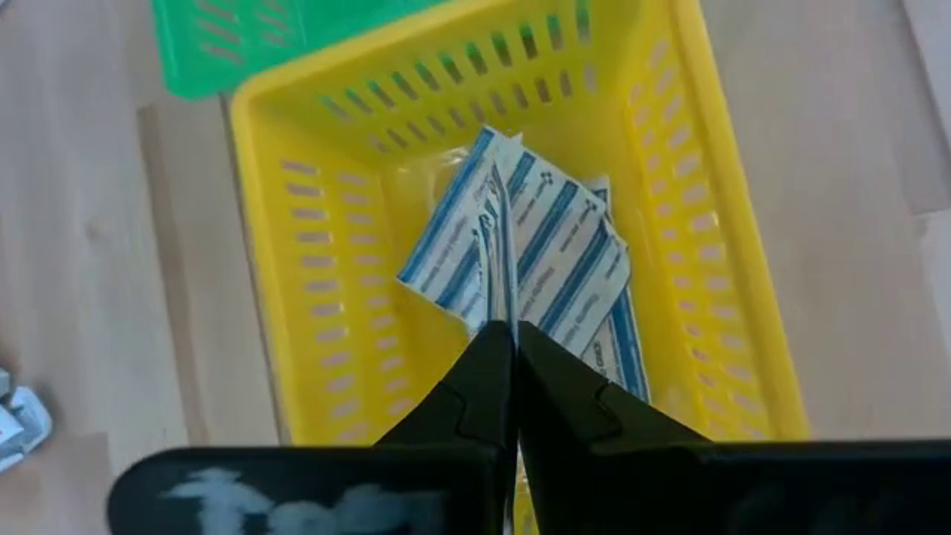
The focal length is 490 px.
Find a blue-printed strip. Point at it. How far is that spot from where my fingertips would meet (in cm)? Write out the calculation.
Where the fingertips would meet: at (519, 348), depth ~ 10.9 cm
Blue-printed strip: at (464, 176), depth ~ 15.5 cm
Forward = object depth - fingertip depth = 15.5 - 10.9 = 4.6 cm
Right of the fingertips ~ -1.3 cm
Down from the fingertips ~ -4.7 cm
Straight-line distance = sqrt(forward**2 + right**2 + down**2) = sqrt(4.6**2 + (-1.3)**2 + (-4.7)**2) = 6.7 cm
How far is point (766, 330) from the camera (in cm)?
9.6
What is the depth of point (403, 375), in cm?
16.2
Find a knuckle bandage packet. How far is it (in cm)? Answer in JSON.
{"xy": [550, 259], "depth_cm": 15.2}
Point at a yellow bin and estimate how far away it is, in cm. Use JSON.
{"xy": [583, 73], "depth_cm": 14.1}
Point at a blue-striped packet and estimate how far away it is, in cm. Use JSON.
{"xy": [612, 354], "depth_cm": 15.0}
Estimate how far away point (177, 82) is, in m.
0.131
